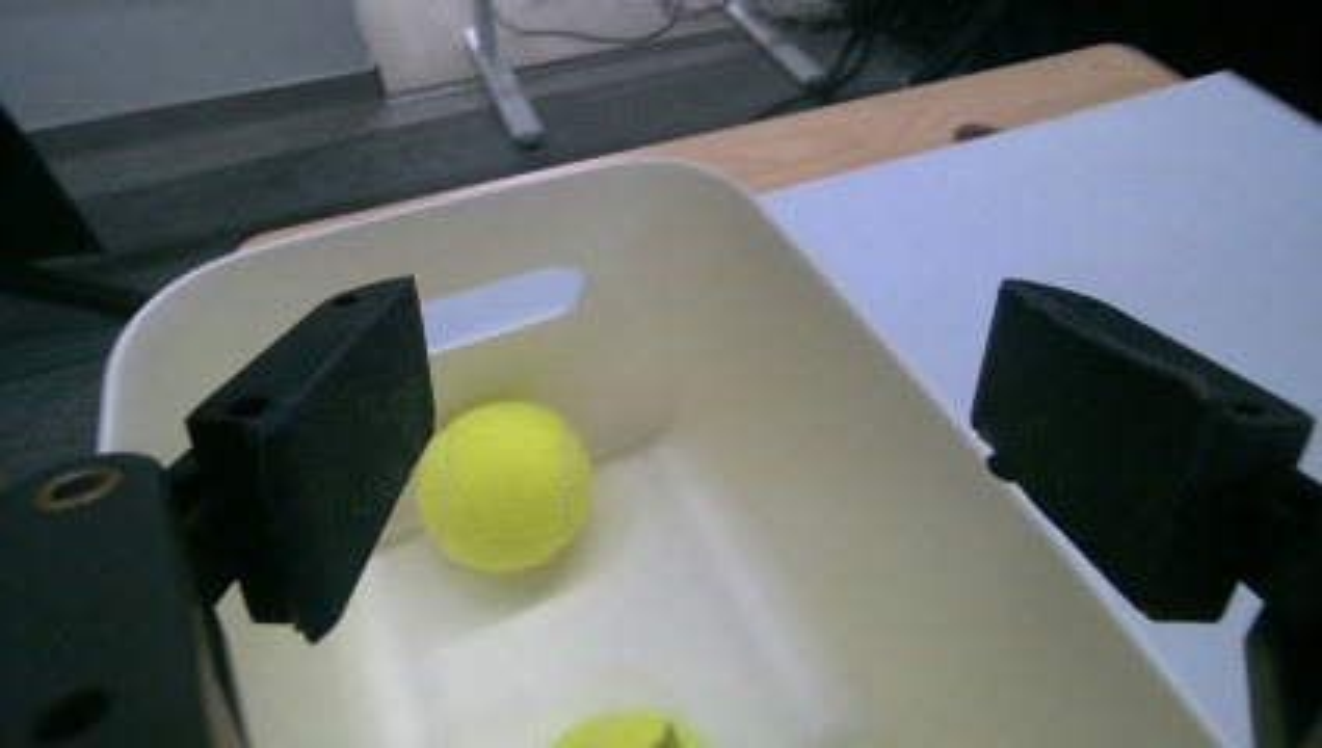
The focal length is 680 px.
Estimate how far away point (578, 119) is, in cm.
163.5
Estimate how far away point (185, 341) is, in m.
0.18
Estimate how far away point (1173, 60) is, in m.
1.28
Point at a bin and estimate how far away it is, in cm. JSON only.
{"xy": [703, 194], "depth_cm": 22.5}
